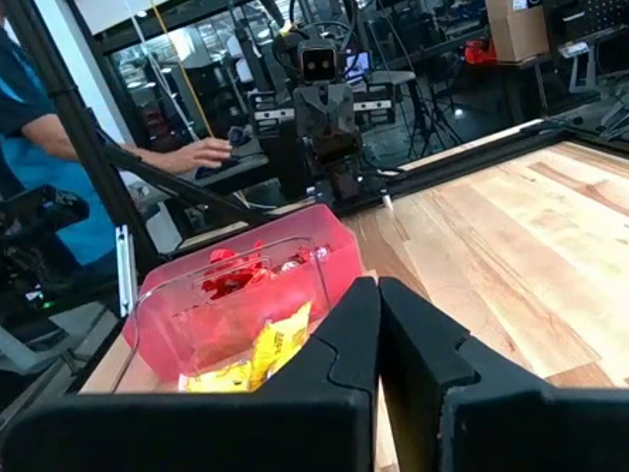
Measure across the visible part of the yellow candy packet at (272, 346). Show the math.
Real span ≈ 7.0 cm
Edge pixels: (251, 368), (310, 309)
Span in pixels = √((310 - 251)² + (368 - 309)²) = 83 px
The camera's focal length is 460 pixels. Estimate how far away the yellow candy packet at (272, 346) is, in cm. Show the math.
Distance from the camera = focal length × real span / span in pixels = 460 × 7.0 / 83 = 38.8 cm
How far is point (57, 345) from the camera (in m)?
1.676
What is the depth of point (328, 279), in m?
0.460
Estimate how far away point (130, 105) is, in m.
3.555
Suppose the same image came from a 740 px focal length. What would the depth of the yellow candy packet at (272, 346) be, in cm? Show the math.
Distance from the camera = focal length × real span / span in pixels = 740 × 7.0 / 83 = 62.4 cm
